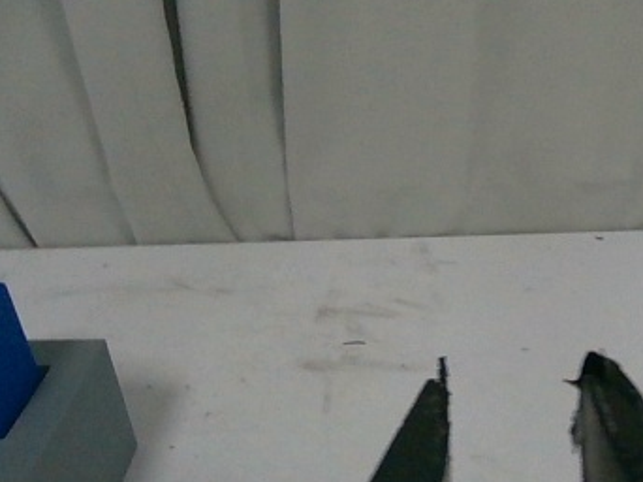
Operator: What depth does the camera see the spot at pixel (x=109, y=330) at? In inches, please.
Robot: That's 21.6 inches.
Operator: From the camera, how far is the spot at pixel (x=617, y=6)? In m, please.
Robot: It's about 0.475 metres away.
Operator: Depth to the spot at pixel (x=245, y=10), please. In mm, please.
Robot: I'd say 491 millimetres.
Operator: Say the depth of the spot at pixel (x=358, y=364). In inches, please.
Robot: 19.5 inches, roughly.
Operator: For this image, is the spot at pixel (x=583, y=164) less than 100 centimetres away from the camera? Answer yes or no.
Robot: yes
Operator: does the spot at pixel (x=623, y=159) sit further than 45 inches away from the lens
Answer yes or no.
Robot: no
